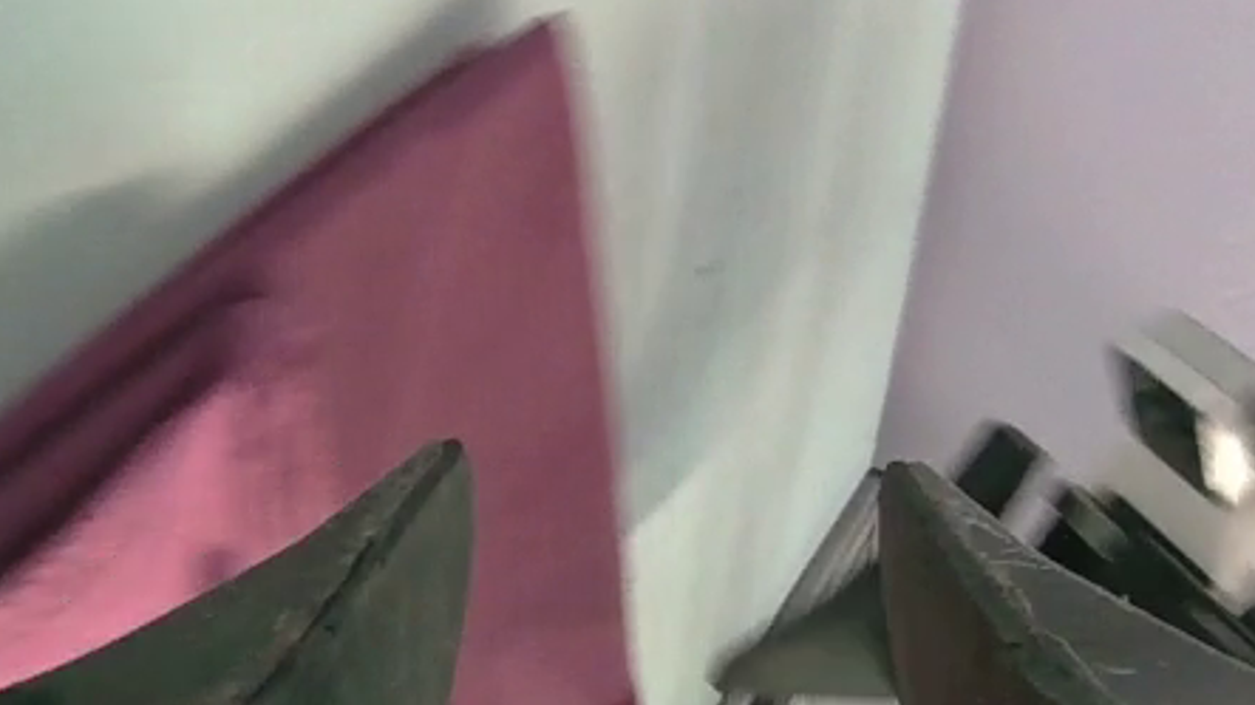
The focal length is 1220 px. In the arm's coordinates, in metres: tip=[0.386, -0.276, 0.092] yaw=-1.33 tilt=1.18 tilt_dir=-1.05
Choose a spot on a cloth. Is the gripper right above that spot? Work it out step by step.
Cloth: at (369, 329)
Going straight down, the gripper lands at: (203, 345)
Offset right in the picture ~ 0.035 m
Offset up in the picture ~ -0.020 m
Picture right, in the arm's axes = (cos(yaw), sin(yaw)) = (cos(-1.33), sin(-1.33)) = (0.238, -0.971)
Picture up, in the arm's axes = (-sin(yaw), cos(yaw)) = (0.971, 0.238)
Move = offset right * picture right + offset up * picture up = 0.035 * (0.238, -0.971) + (-0.020) * (0.971, 0.238) = (-0.011, -0.039) m
Target = tip + move = (0.386, -0.276) + (-0.011, -0.039) = (0.375, -0.315) m
Distance to move = sqrt((-0.011)**2 + (-0.039)**2) = 0.041 m
Lined up (within 0.02 m)? 0.041 >= 0.02, so no
